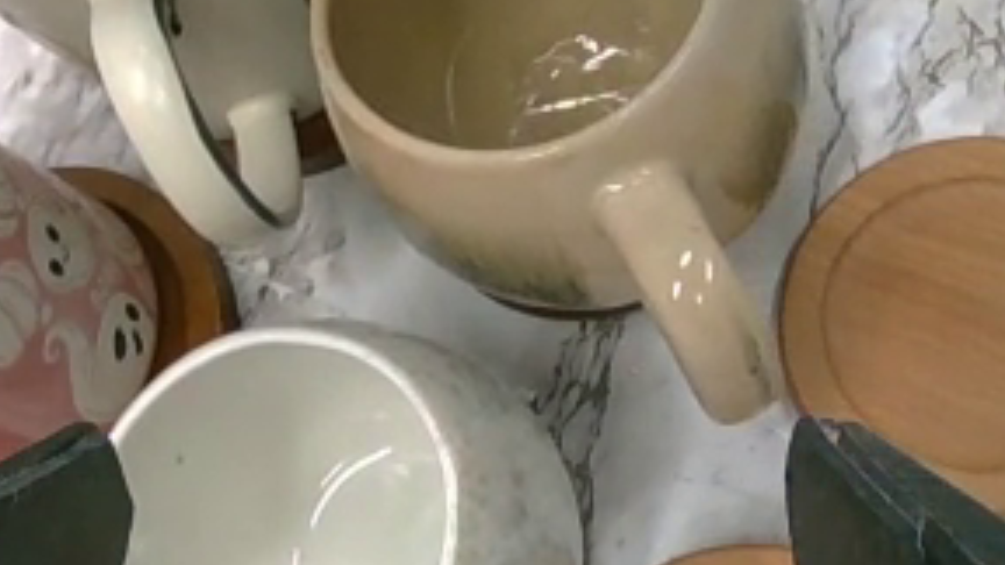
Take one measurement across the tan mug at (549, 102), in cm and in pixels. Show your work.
Real span ≈ 9.7 cm
Endpoints: (321, 82), (797, 125)
Apparent span = √((797 - 321)² + (125 - 82)²) = 478 px
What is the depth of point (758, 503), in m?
0.323
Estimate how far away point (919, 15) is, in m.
0.343
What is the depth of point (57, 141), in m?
0.406
